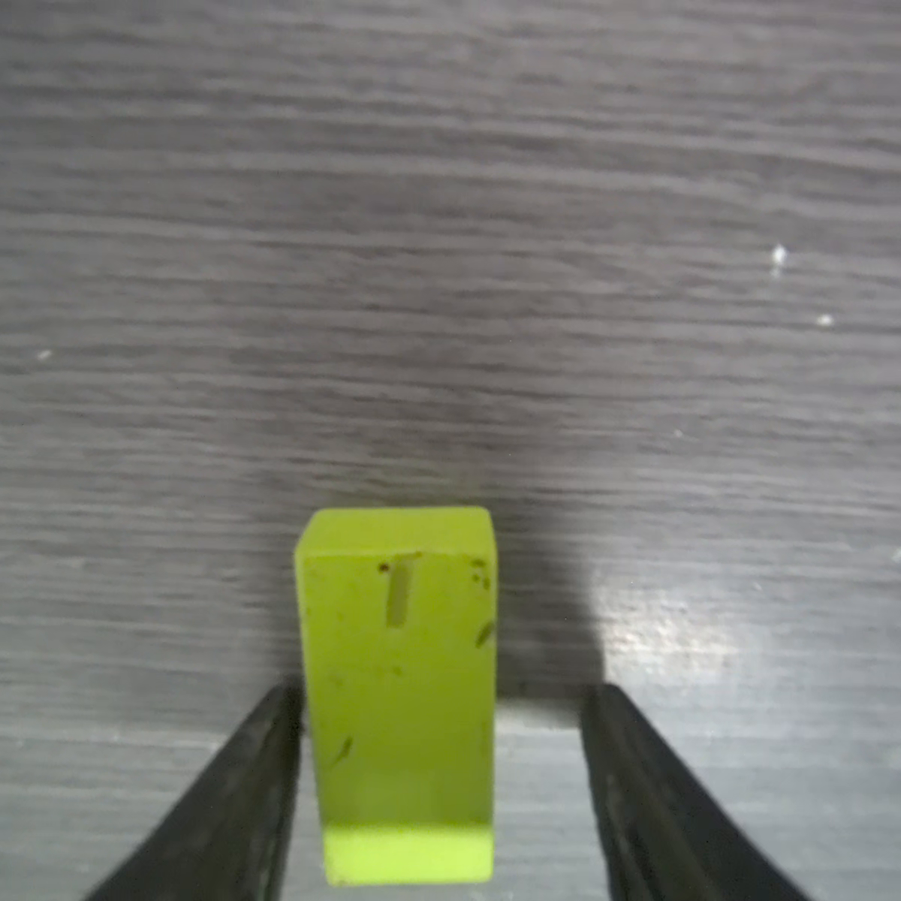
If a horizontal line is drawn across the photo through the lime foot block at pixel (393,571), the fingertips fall below it.
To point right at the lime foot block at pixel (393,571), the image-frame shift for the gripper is up.
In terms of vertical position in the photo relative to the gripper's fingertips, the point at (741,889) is further down.
